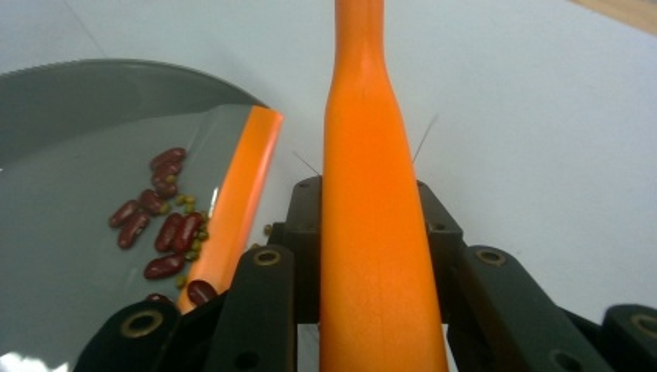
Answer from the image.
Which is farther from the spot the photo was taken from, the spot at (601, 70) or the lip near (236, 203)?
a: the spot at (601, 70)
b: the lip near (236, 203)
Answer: a
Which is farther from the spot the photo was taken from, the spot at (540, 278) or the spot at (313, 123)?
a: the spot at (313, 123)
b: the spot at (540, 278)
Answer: a
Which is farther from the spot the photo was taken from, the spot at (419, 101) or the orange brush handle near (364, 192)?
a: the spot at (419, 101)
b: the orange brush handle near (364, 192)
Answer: a
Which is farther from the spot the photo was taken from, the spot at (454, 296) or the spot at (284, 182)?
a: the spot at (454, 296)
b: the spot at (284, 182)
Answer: b
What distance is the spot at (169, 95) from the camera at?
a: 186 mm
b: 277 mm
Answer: a
